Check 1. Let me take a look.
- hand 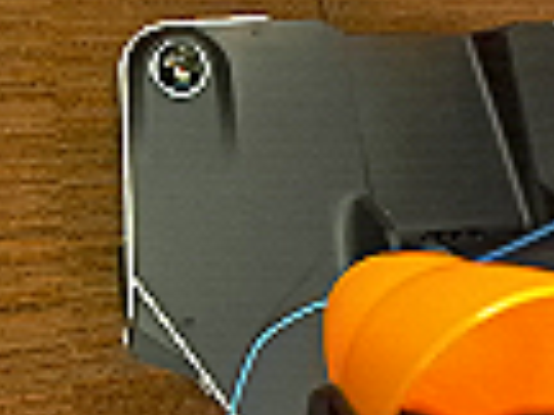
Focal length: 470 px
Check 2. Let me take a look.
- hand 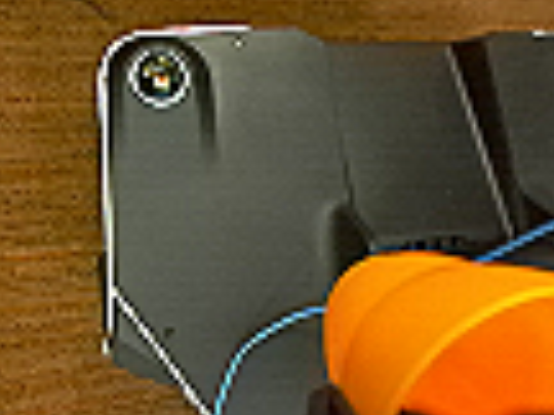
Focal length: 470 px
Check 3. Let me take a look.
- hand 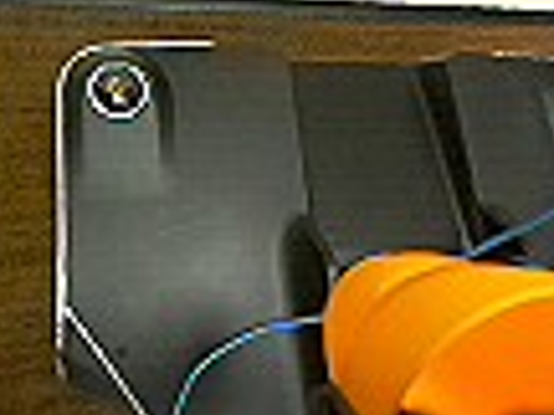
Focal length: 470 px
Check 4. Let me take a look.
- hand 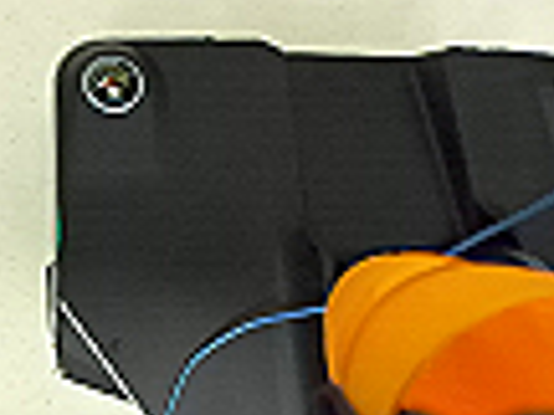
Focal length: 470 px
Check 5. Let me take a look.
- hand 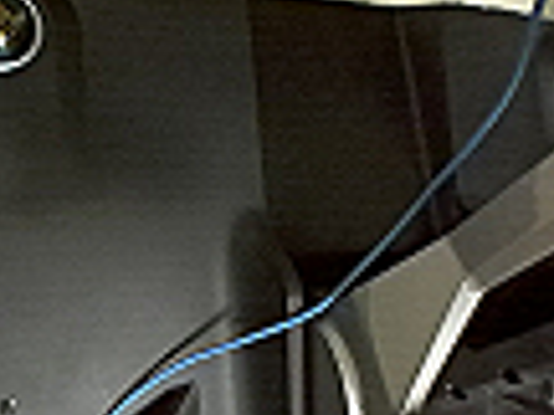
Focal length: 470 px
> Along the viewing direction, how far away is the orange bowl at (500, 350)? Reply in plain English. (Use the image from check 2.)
Close to 16.4cm.
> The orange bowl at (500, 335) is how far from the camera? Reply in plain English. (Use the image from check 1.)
Roughly 15.5cm.
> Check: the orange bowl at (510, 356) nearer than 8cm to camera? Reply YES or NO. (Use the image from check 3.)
NO.
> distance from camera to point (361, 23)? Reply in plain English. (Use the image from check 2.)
It's about 60.7cm away.
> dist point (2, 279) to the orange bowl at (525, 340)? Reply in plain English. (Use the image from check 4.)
Approximately 67.4cm.
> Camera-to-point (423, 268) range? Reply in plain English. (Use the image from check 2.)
Around 15.7cm.
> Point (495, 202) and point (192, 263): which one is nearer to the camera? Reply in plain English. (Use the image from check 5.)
Point (495, 202) is closest.
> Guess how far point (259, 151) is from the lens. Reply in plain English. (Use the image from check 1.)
Roughly 44.4cm from the viewpoint.
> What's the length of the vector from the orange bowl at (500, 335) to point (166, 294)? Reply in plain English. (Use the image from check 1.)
I'd say 30.0cm.
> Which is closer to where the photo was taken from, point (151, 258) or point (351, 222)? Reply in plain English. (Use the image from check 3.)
Should be point (151, 258).
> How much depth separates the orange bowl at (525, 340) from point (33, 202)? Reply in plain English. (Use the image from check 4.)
About 49.0cm further away.
